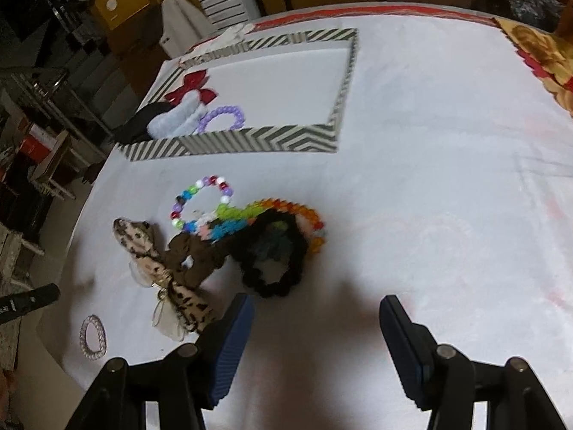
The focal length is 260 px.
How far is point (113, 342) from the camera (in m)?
0.206
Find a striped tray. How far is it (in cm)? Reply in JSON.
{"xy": [319, 136], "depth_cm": 22.2}
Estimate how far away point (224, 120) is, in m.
0.302
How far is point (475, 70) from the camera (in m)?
0.264
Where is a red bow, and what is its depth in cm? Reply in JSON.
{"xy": [193, 80], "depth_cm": 34.8}
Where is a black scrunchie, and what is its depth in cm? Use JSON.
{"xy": [248, 237], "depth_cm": 20.2}
